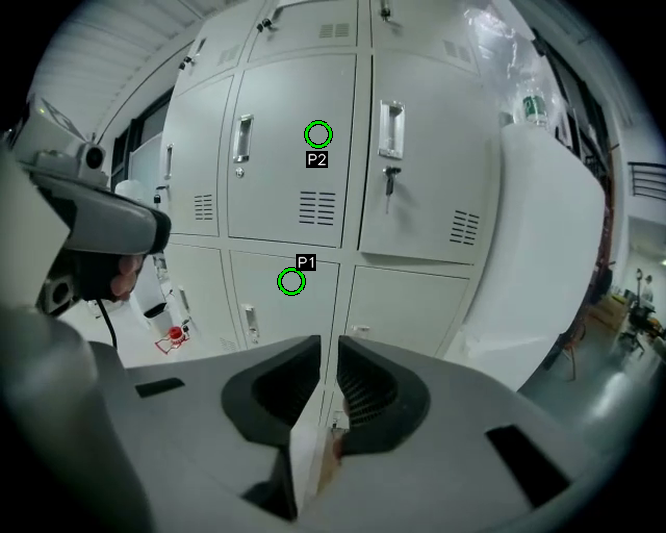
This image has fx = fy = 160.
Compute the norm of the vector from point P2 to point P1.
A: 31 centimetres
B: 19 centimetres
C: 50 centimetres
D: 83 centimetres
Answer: A
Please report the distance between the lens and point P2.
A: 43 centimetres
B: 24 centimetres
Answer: B
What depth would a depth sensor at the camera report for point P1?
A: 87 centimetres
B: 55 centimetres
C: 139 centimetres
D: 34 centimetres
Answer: D
